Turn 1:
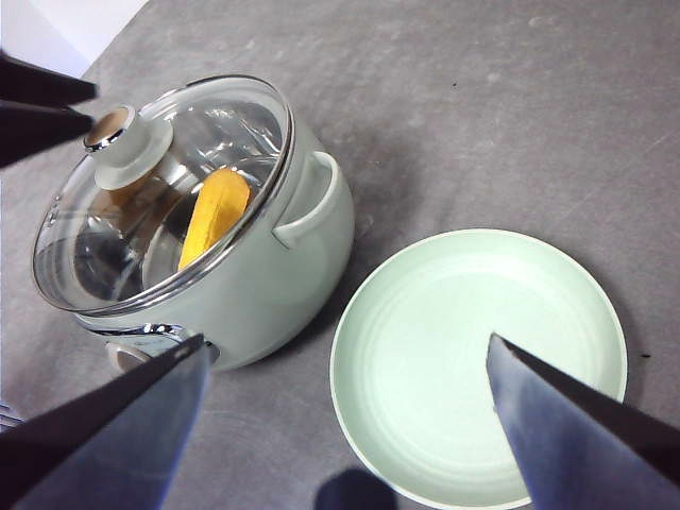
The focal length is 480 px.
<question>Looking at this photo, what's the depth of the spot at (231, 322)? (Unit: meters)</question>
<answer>0.35 meters.</answer>
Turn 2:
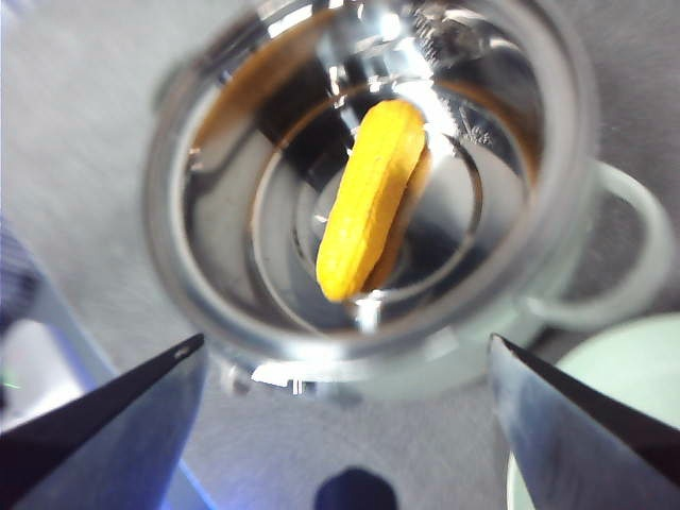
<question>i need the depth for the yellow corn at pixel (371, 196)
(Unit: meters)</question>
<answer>0.29 meters.</answer>
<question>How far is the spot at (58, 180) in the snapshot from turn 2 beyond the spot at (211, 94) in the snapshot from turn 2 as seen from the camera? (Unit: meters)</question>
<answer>0.24 meters.</answer>
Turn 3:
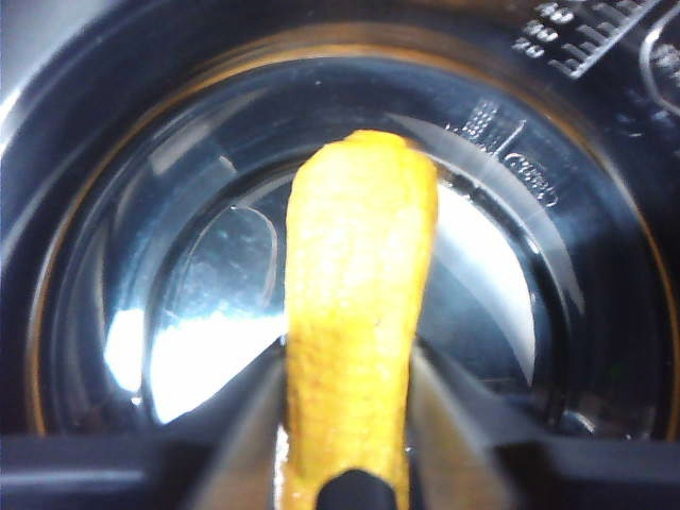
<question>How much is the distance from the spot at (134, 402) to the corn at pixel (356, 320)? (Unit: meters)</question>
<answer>0.10 meters.</answer>
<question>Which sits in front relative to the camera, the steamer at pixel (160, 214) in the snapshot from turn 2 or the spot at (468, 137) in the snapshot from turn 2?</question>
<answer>The steamer at pixel (160, 214) in the snapshot from turn 2.</answer>
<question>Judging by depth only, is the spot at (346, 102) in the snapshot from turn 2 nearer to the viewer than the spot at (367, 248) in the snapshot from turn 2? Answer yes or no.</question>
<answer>No.</answer>
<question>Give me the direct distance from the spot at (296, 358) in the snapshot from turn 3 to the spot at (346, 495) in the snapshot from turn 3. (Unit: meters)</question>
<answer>0.03 meters.</answer>
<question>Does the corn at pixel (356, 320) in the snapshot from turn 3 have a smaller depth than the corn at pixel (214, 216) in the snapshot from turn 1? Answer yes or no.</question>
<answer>Yes.</answer>
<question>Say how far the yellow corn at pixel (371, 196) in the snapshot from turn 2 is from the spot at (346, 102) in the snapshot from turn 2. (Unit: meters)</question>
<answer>0.08 meters.</answer>
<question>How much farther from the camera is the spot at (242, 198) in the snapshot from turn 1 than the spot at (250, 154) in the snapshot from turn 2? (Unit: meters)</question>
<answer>0.15 meters.</answer>
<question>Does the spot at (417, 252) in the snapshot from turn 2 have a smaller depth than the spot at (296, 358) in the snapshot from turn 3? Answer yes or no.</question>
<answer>No.</answer>
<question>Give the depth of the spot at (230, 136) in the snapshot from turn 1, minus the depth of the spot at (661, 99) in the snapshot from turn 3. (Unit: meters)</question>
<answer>0.34 meters.</answer>
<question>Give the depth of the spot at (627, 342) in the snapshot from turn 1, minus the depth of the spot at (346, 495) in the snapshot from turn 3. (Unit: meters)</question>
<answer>0.23 meters.</answer>
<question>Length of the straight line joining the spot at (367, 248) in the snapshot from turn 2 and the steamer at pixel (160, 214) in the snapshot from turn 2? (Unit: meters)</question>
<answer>0.12 meters.</answer>
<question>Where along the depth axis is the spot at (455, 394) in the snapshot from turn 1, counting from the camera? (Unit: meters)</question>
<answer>0.34 meters.</answer>
